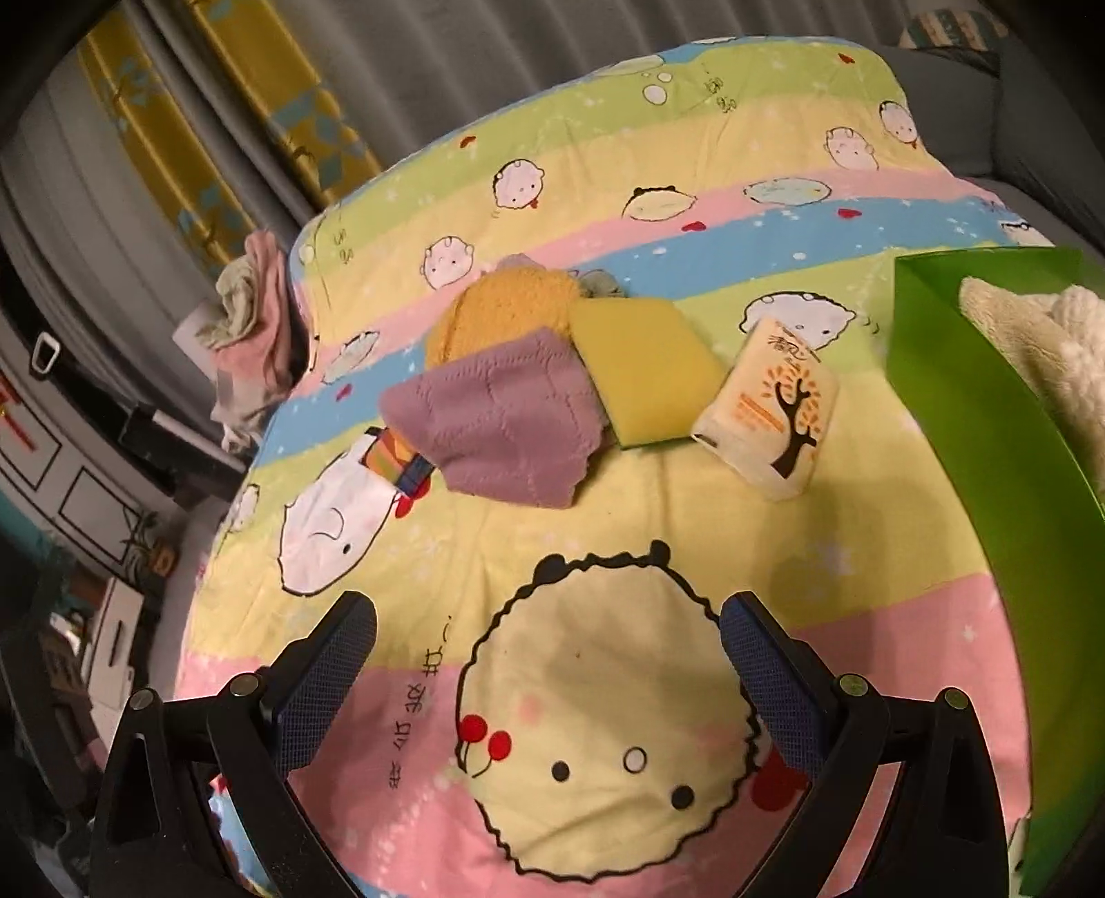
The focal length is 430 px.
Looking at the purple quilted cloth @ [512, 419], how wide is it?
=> I'd estimate 96 mm.
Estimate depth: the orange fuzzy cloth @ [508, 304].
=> It's roughly 274 mm from the lens.
